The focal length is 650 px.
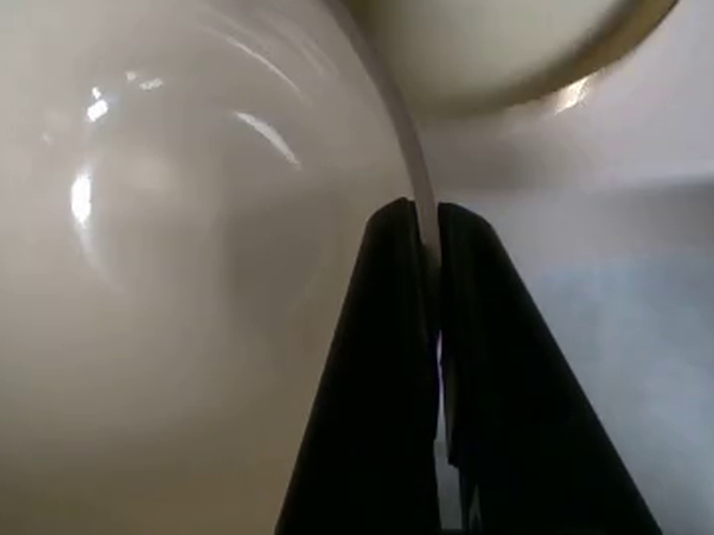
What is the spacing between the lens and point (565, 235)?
507 mm

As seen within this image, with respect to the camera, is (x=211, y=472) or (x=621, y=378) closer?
(x=211, y=472)

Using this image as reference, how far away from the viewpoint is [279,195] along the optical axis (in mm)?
187

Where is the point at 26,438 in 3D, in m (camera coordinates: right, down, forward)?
(-0.091, 0.047, 0.184)

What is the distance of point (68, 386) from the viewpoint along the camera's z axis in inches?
7.58

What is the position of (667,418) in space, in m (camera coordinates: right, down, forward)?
(0.278, 0.135, 0.575)

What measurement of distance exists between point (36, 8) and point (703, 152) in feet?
0.659

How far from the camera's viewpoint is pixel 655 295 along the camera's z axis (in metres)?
0.585

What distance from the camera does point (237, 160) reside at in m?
0.190

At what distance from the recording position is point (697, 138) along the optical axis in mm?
207

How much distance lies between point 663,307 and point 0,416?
0.549m

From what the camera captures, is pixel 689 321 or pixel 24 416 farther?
pixel 689 321

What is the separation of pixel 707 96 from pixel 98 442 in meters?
0.216

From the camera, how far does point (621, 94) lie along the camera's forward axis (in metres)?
0.216

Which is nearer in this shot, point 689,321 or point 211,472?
point 211,472

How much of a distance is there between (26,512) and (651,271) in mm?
553

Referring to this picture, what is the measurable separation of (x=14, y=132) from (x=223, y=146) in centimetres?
5.8

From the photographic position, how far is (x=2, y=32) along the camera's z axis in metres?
0.167

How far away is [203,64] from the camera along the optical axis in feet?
0.586

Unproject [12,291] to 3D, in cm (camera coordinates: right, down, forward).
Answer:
(-9.9, 0.7, 19.1)

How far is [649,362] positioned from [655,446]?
2.91 inches
